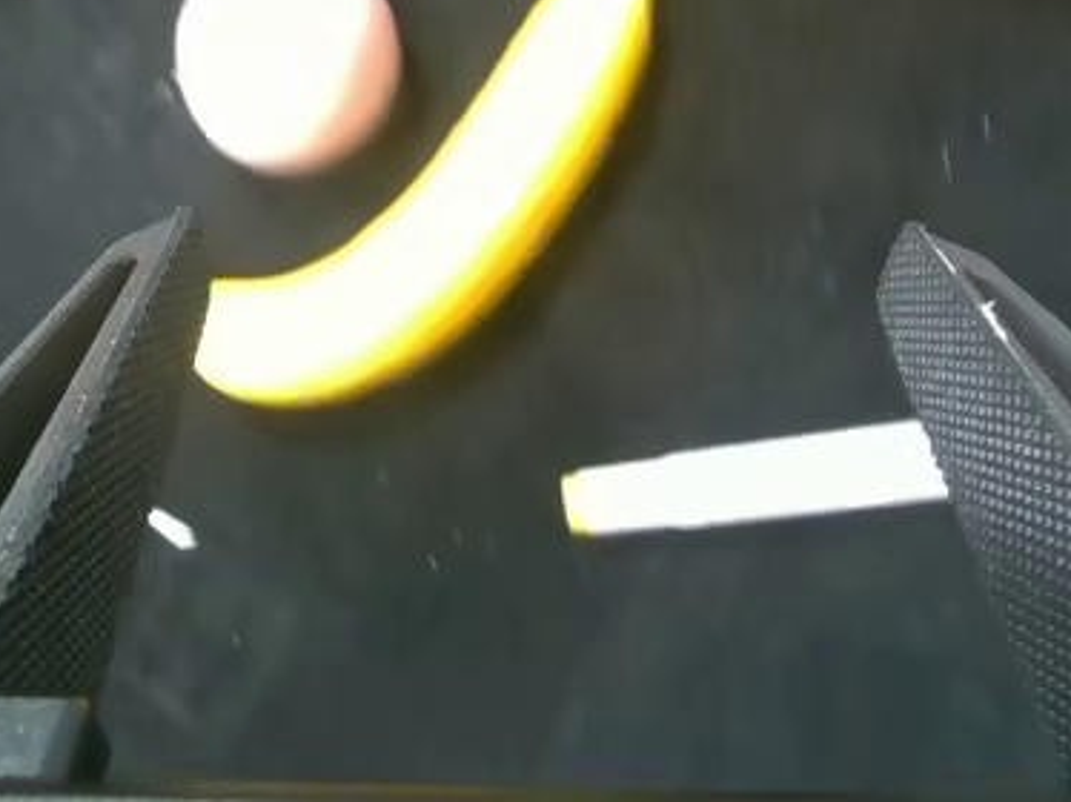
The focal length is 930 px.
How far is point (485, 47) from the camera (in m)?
0.297
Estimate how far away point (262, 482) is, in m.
0.287
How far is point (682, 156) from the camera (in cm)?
27.3
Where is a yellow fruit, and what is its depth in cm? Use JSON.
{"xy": [319, 330], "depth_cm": 26.0}
